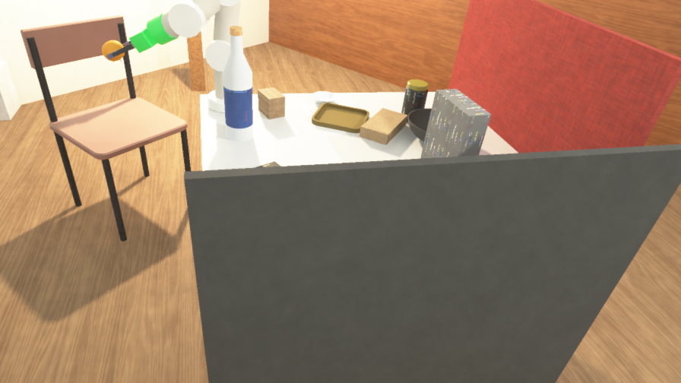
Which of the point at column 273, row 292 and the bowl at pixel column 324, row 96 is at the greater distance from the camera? bowl at pixel column 324, row 96
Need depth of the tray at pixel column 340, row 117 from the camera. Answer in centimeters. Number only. 144
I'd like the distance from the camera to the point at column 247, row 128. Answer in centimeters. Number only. 125
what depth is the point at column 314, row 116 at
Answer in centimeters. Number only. 140
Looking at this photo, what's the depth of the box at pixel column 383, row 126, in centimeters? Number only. 135
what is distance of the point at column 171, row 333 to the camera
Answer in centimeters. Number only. 167
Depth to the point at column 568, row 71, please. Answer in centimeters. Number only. 115
